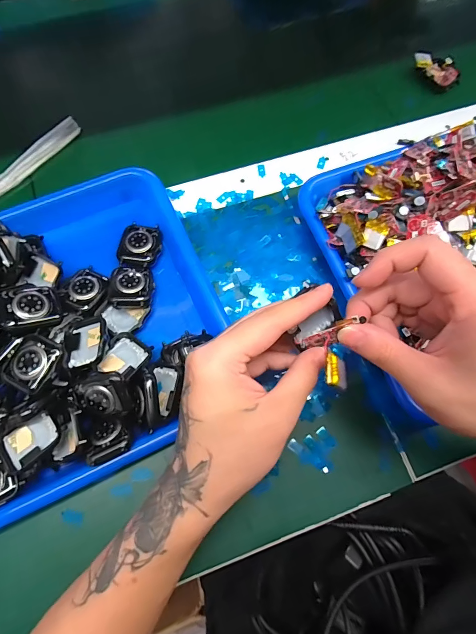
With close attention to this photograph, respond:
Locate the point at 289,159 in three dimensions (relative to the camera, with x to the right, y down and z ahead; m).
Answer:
(0.058, -0.175, 0.379)

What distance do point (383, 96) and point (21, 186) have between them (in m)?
0.424

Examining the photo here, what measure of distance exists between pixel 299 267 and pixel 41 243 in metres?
0.250

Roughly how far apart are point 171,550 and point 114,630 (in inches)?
2.35

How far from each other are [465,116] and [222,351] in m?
0.386

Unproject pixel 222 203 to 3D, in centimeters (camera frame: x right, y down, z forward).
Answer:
(-1.6, -11.8, 35.5)

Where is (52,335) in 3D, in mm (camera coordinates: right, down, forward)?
(-151, 15, 277)

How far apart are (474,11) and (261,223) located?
1086 millimetres

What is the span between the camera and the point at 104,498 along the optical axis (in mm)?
275

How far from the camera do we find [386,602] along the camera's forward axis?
0.290m

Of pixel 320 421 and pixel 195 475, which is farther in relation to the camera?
pixel 320 421

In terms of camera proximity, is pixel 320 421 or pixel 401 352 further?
pixel 320 421

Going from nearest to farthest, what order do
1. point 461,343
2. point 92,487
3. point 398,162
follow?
1. point 461,343
2. point 92,487
3. point 398,162

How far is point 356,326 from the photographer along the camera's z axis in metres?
0.207

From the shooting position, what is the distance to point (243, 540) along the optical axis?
0.262 meters

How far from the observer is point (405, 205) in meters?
0.281

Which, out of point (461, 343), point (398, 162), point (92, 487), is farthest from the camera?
point (398, 162)

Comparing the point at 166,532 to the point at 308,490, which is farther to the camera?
the point at 308,490

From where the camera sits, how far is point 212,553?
0.252 m

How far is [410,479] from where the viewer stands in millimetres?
284

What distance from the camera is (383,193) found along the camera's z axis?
31.0 centimetres

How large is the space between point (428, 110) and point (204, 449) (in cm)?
47.5

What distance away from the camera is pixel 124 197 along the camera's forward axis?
342 millimetres
